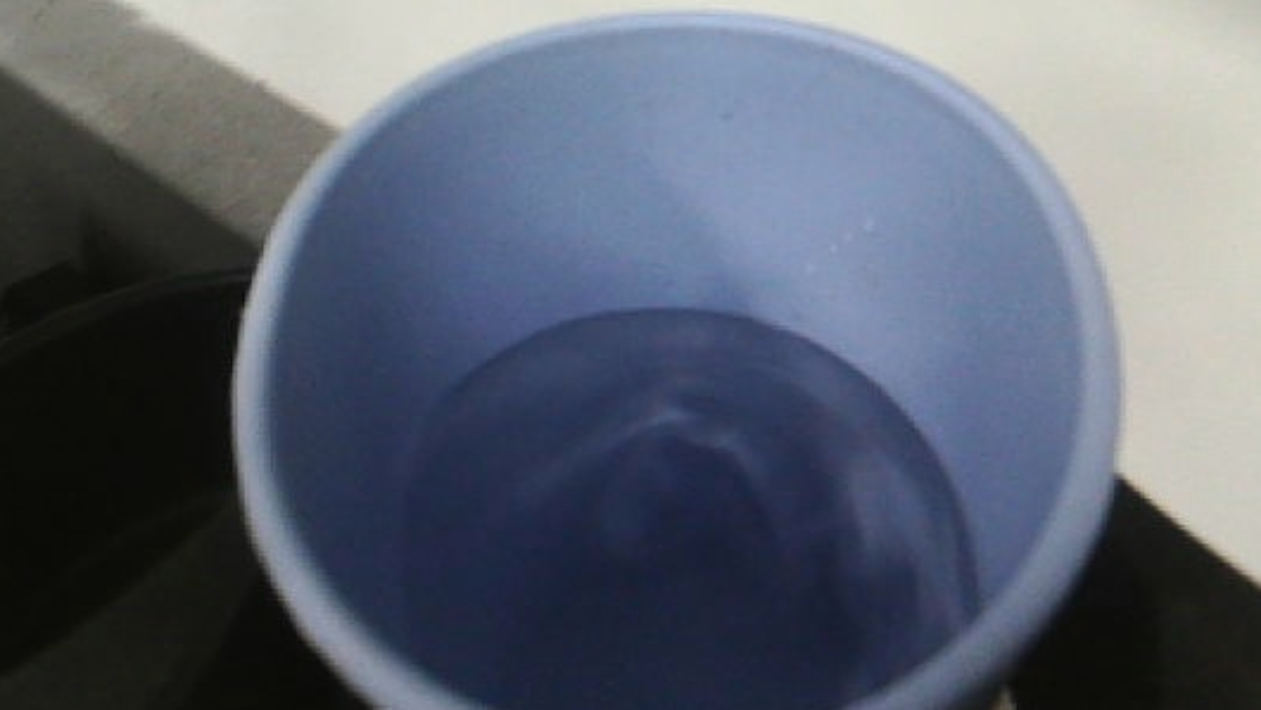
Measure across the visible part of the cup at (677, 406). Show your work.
Actual size: about 6.8 cm
Edges: (233, 406), (1119, 406)
Size in pixels = 1119 - 233 = 886 px
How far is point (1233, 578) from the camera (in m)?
0.087
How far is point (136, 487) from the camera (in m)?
0.340
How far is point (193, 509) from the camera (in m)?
0.354
